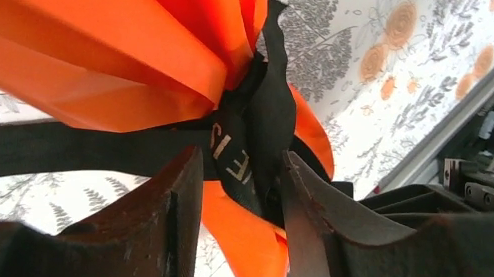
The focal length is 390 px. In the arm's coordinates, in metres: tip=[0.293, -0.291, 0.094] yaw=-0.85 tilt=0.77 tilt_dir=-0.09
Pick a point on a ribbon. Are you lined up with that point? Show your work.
Ribbon: at (256, 127)
Spot straight below the gripper: (233, 151)
Gap right in the image ~ 0.010 m
Gap up in the image ~ 0.008 m
Image right, in the arm's axes = (cos(yaw), sin(yaw)) = (cos(-0.85), sin(-0.85)) = (0.660, -0.751)
Image up, in the arm's axes = (-sin(yaw), cos(yaw)) = (0.751, 0.660)
Move = gap right * image right + gap up * image up = 0.010 * (0.660, -0.751) + 0.008 * (0.751, 0.660) = (0.013, -0.002) m
Goal = tip + move = (0.293, -0.291) + (0.013, -0.002) = (0.306, -0.293) m
Length of the move = sqrt(0.013**2 + (-0.002)**2) = 0.013 m
Lined up (within 0.02 m)? 0.013 < 0.02, so yes
